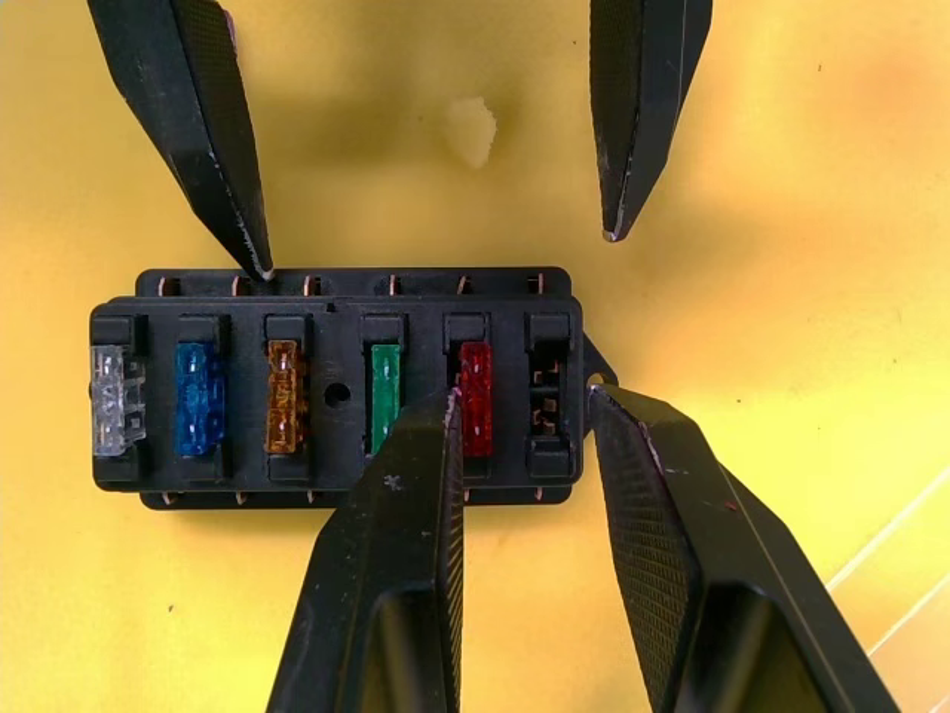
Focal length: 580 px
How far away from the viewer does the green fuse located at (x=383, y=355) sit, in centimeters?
11.2 cm
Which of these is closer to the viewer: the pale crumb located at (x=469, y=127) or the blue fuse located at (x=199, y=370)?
the blue fuse
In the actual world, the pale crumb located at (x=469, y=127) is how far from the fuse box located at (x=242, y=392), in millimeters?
83 mm
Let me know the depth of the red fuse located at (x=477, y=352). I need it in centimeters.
11.2 cm
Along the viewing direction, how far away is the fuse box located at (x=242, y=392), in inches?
4.5 in
